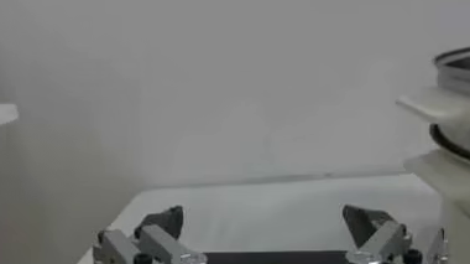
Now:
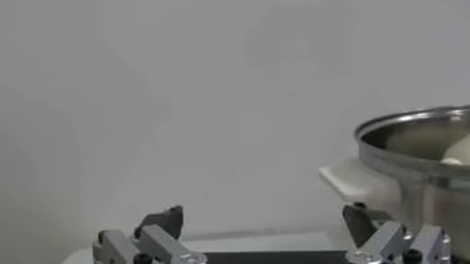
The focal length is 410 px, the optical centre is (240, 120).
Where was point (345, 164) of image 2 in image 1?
[426, 91]
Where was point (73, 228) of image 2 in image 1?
[139, 172]
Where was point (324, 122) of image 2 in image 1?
[389, 64]
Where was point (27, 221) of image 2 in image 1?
[97, 164]
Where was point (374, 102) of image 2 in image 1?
[443, 42]
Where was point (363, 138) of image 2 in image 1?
[441, 67]
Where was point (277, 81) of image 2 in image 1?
[340, 22]
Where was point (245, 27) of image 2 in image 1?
out of view
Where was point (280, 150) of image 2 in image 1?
[341, 94]
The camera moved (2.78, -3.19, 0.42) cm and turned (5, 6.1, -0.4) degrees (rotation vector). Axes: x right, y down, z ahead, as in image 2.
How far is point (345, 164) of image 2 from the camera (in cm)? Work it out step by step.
Same point in image 1: (426, 91)
Lens distortion: small
With the camera's turn undone = (426, 91) rotated by (-5, -6.1, 0.4) degrees = (375, 128)
Parallax in y = 128 - 164 = -36 px
Pixels from centre = 128 - 120 = 8 px
Depth = (focal length * move down - pixels from centre * move ahead) / parallax = (410 * (-3.19) - 8 * 0.42) / (-36) = (-1307.9 - 3.36) / (-36) = -1311.26 / (-36) = 36.4 cm
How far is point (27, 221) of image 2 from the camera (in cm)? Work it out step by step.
Same point in image 1: (97, 164)
Lens distortion: small
With the camera's turn undone = (97, 164) rotated by (-5, -6.1, 0.4) degrees = (43, 202)
Parallax in y = 202 - 221 = -19 px
Pixels from centre = 202 - 120 = 82 px
Depth = (focal length * move down - pixels from centre * move ahead) / parallax = (410 * (-3.19) - 82 * 0.42) / (-19) = (-1307.9 - 34.44) / (-19) = -1342.34 / (-19) = 70.6 cm
